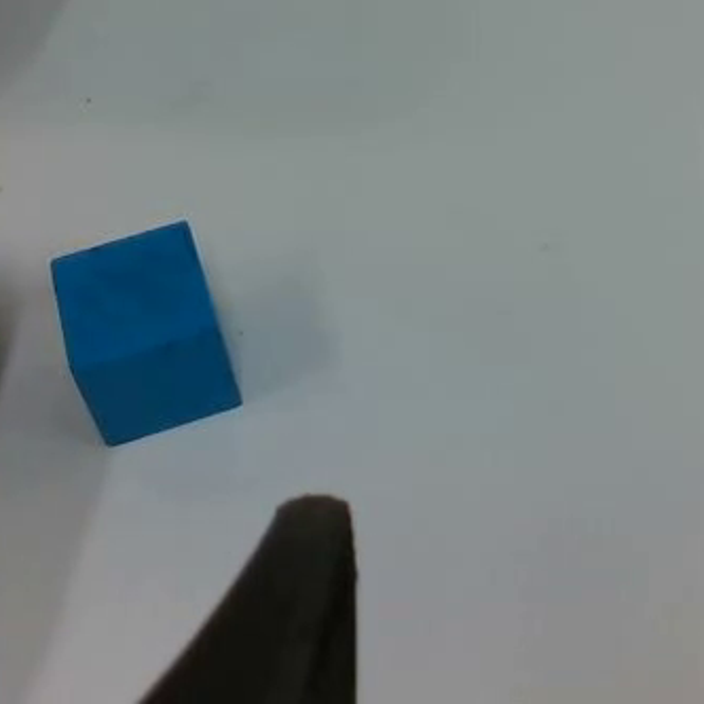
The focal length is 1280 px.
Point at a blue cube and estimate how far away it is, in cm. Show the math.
Location: (146, 328)
Opposite edges: (112, 242), (170, 428)
Span in the image = √((170 − 112)² + (428 − 242)²) = 195 px
Real span ≈ 6.7 cm
Distance = focal length × real span / span in the image = 1280 × 6.7 / 195 = 44.0 cm
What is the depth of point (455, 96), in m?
0.545
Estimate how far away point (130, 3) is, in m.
0.599
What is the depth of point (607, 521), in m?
0.414
